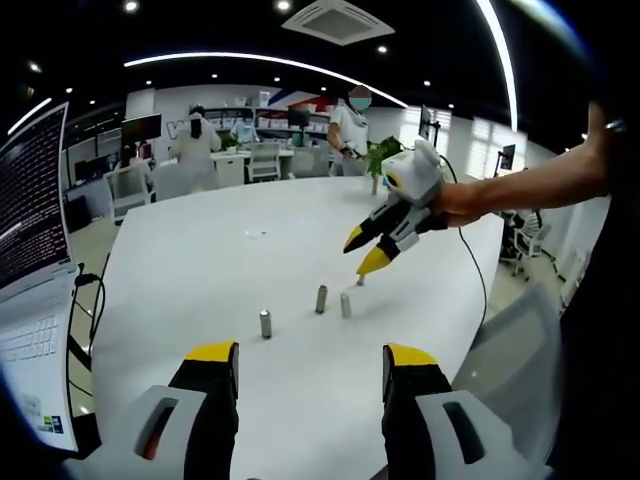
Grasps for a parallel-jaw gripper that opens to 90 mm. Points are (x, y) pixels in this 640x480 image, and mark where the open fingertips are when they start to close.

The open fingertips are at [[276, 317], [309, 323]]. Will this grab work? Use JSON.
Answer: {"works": false, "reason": "misses"}

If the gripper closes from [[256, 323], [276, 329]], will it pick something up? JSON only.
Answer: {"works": true}

